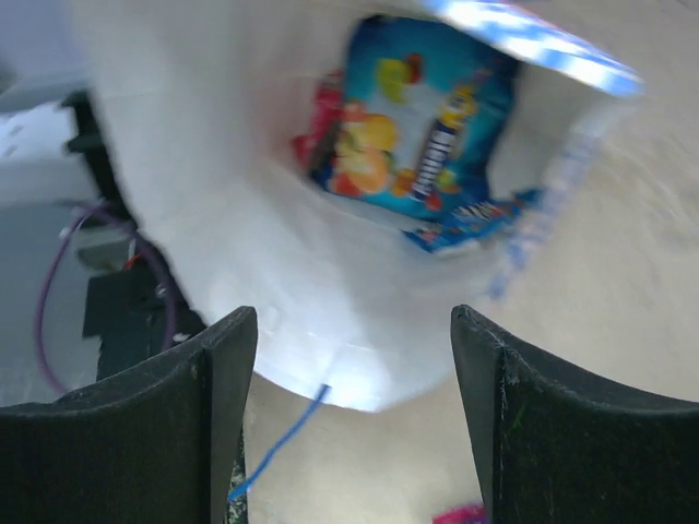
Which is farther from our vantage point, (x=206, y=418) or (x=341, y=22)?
(x=341, y=22)

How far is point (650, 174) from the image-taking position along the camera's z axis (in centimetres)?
43.6

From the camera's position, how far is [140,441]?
6.9 centimetres

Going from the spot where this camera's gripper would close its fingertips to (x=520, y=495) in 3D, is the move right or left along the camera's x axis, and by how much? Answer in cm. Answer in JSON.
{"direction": "right", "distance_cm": 3.5}

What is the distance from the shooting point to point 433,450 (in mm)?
341

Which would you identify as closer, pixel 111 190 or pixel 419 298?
pixel 111 190

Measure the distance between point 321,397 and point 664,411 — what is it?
249 mm

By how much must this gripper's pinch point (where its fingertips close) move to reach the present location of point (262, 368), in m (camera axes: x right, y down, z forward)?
(-0.062, 0.051, 0.136)

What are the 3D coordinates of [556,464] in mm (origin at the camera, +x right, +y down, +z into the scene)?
(34, 33, 71)

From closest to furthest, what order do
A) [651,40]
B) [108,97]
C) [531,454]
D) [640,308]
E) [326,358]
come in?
[531,454]
[108,97]
[326,358]
[640,308]
[651,40]

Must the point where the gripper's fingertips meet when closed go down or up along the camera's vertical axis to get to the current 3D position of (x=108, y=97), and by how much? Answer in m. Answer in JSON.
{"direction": "up", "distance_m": 0.117}

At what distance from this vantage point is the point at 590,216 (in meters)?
0.421

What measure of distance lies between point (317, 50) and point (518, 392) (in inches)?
16.76

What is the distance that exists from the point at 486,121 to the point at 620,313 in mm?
208

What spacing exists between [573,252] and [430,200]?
14.5 cm

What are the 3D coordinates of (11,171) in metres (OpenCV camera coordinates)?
(-0.255, -0.071, 0.312)

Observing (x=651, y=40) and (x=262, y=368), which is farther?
(x=651, y=40)

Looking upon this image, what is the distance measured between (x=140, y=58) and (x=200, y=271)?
142 mm

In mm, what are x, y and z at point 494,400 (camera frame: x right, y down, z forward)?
(33, 32, 103)

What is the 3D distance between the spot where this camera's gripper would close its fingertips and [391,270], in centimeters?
26.6

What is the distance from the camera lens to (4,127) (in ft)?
1.013

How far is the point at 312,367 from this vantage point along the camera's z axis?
0.295 meters

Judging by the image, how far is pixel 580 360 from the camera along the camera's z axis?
36.2 cm

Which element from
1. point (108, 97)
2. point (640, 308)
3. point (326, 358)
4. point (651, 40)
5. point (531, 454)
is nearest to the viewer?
point (531, 454)

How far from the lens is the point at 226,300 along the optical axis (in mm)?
302

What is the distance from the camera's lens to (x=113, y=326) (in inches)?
15.82

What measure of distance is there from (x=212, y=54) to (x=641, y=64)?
489 millimetres
